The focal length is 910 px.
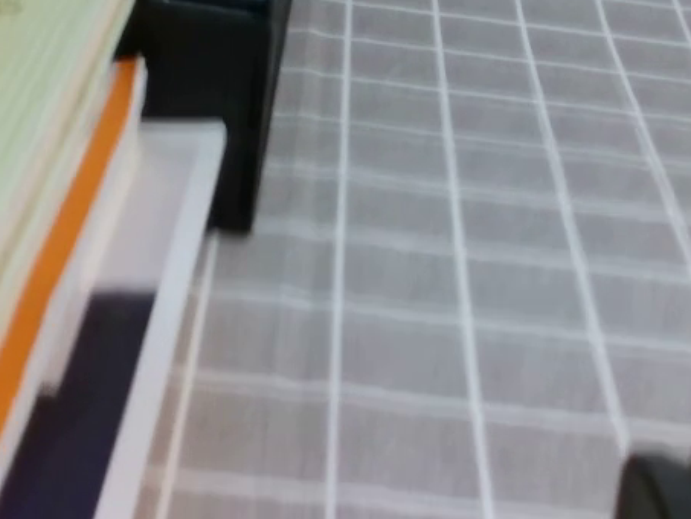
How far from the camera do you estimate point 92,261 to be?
0.256 meters

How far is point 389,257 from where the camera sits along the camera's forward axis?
1.142ft

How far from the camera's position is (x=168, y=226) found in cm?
27.6

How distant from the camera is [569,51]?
0.485m

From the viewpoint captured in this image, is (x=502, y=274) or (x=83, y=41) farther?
(x=502, y=274)

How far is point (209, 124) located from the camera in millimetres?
309

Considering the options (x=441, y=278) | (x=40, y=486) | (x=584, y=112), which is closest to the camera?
(x=40, y=486)

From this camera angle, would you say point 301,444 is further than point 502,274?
No

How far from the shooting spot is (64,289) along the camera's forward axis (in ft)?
0.742

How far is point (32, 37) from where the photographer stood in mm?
215

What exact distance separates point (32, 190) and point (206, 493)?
108mm

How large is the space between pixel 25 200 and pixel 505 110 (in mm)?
287

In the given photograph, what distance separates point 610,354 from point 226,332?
5.38 inches

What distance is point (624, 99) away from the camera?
0.459 meters

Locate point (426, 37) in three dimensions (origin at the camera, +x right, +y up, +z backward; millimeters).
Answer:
(41, 114, -474)

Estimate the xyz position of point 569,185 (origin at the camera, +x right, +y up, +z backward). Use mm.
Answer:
(96, 32, -400)

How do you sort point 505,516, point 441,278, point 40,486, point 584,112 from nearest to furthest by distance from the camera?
1. point 40,486
2. point 505,516
3. point 441,278
4. point 584,112

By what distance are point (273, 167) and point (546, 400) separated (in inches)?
5.70

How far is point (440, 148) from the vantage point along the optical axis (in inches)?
15.93

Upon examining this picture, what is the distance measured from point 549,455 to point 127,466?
0.141m

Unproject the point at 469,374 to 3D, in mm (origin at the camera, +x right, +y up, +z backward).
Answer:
(42, -39, -312)

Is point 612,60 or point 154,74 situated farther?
point 612,60

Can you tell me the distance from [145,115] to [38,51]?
0.095 meters
